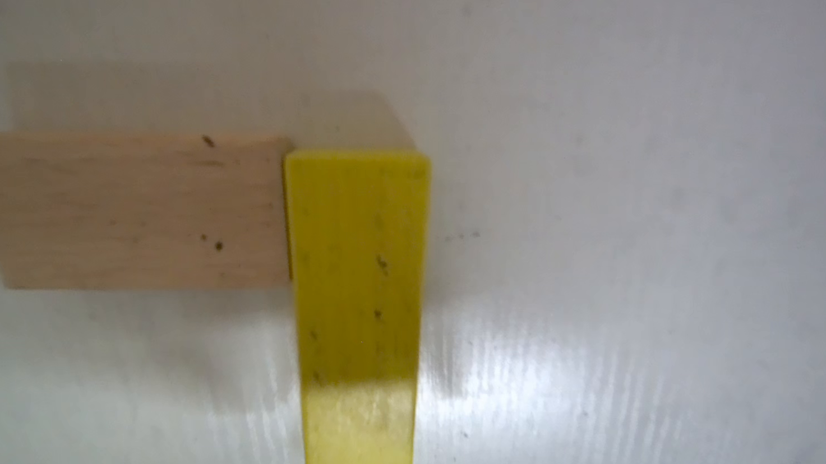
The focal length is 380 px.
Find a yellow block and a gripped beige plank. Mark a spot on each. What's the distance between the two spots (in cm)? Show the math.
Yellow block: pixel (354, 193), depth: about 7.4 cm
Gripped beige plank: pixel (104, 209), depth: about 7.6 cm
Difference in the image plane: about 5.1 cm
Depth difference = 7.6 - 7.4 = 0.2 cm
Total distance = sqrt(difference in the image plane^2 + depth difference^2) = sqrt(5.1^2 + 0.2^2) = 5.1 cm
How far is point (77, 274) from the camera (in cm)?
8.0
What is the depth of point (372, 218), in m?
0.076
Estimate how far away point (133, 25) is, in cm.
7.3
